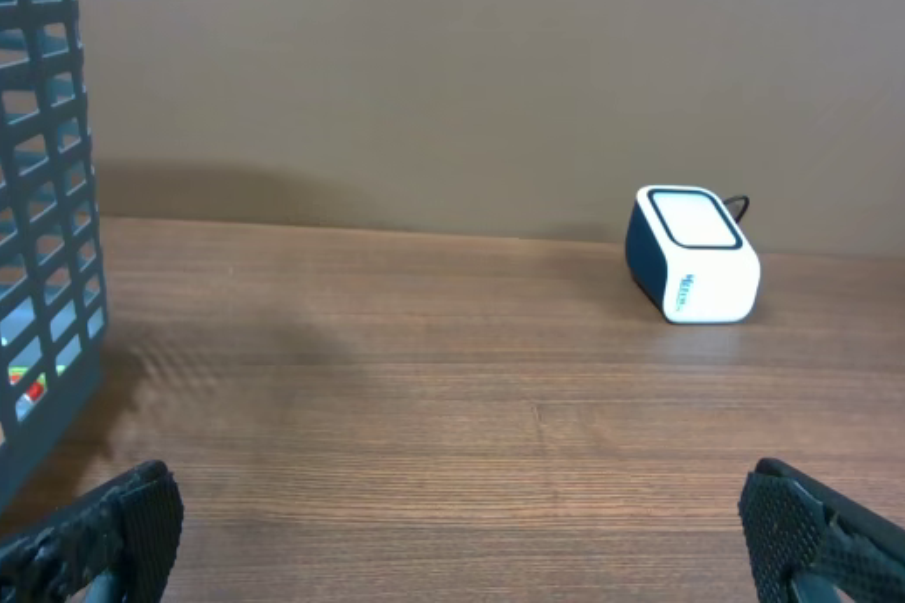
From the end effector fingertips to the basket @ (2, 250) it is 26.2 cm.
To bring the tool in line with the white barcode scanner, nudge it right.
The white barcode scanner has a depth from the camera of 48.0 cm.
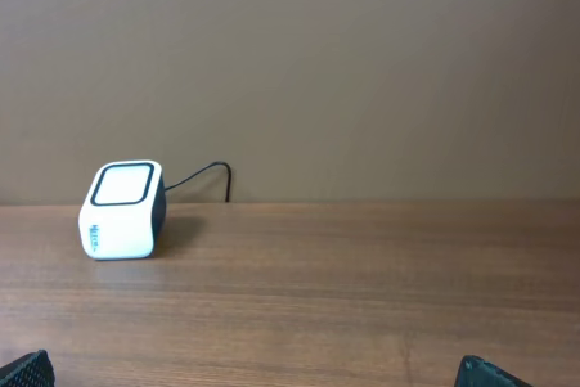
From the end effector fingertips to the white barcode scanner it is 43.2 cm.
